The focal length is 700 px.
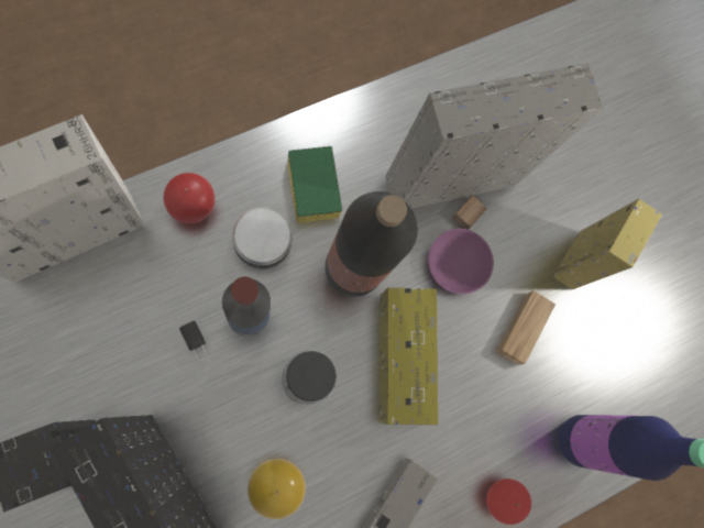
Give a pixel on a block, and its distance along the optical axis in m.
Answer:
(526, 328), 1.019 m

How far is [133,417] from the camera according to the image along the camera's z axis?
2.655 feet

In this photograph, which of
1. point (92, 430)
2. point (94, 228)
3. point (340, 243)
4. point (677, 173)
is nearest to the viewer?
point (92, 430)

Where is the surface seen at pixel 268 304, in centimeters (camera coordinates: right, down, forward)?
(-10.2, 4.9, 86.1)

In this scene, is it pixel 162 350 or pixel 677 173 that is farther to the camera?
pixel 677 173

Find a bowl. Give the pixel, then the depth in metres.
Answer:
(461,261), 1.051 metres

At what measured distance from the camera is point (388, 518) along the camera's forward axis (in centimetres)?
93.0

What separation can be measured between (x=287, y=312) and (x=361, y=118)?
32.3cm

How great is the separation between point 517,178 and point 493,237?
9.5 cm

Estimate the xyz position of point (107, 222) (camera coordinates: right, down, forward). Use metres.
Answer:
(-0.322, -0.054, 0.922)

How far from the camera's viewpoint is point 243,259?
0.984 meters

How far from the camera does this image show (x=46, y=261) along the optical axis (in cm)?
94.8

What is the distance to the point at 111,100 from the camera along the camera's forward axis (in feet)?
5.706

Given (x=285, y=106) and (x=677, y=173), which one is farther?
(x=285, y=106)

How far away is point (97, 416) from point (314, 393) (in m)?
0.314

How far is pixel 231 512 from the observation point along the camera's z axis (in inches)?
37.13

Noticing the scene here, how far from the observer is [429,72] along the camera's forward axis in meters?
1.111

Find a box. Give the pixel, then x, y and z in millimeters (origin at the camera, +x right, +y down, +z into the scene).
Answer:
(408, 356), at (77, 126, 948)

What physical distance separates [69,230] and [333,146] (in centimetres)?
40.0

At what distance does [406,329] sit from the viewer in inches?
37.59
